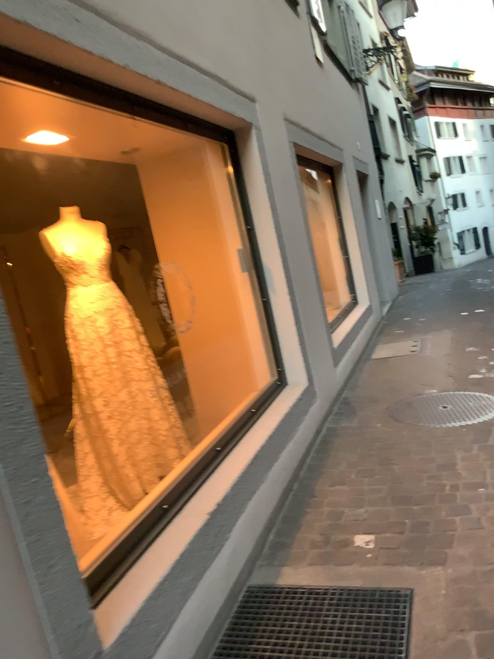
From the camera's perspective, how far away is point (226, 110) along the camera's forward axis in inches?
119

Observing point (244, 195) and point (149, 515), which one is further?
point (244, 195)

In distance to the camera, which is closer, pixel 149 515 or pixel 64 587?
pixel 64 587

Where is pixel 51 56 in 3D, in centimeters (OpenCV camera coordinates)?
(-62, -85, 175)

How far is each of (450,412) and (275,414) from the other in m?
1.24

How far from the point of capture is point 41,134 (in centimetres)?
246

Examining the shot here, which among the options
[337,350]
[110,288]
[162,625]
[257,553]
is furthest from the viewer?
[337,350]

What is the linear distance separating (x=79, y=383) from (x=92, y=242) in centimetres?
83

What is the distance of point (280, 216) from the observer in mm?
3631

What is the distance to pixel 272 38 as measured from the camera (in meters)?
4.22

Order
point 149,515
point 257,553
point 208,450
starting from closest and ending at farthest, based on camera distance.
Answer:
point 149,515 < point 257,553 < point 208,450

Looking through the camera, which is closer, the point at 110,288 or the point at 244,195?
the point at 110,288

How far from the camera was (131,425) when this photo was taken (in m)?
3.19

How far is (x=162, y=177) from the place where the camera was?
361 centimetres

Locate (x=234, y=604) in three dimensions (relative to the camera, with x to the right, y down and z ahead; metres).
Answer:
(-0.04, 1.08, 2.09)

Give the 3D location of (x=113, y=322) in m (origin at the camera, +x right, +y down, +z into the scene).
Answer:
(-0.78, 0.00, 3.19)

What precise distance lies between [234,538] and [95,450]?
4.43 feet

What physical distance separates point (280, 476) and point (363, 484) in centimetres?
43

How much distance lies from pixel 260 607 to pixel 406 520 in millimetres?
773

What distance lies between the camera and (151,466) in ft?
10.5

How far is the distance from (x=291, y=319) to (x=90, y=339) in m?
1.28

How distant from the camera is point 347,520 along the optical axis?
99.7 inches

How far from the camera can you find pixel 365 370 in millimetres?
4980
